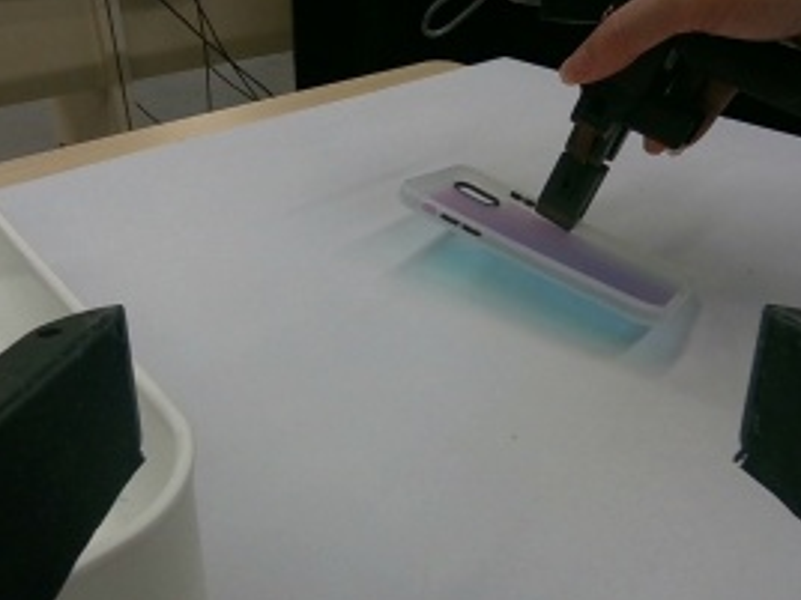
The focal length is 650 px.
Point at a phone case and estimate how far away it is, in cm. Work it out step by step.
Location: (455, 195)
Edge pixels: (420, 176), (676, 305)
Size in pixels = sqrt((676 - 420)**2 + (305 - 176)**2) = 287 px
True size ~ 14.9 cm
Depth = focal length * true size / size in pixels = 650 * 14.9 / 287 = 33.7 cm
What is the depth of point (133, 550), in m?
0.107
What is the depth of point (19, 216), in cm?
38.7
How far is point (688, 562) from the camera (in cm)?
21.1
